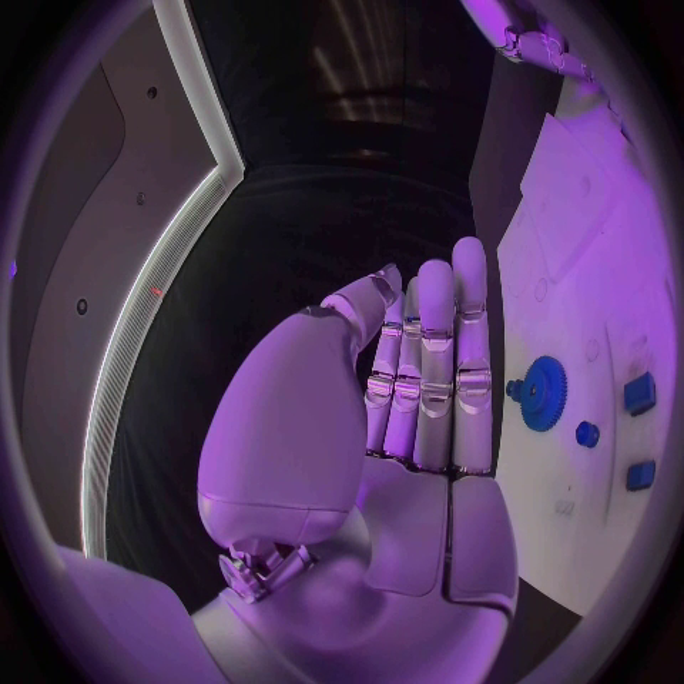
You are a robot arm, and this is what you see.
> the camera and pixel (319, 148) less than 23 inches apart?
nope
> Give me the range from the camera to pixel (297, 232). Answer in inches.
31.8
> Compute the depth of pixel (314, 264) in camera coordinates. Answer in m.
0.731
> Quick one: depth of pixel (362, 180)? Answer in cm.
82.5
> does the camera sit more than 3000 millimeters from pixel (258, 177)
nope
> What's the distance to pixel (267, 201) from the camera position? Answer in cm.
95.5
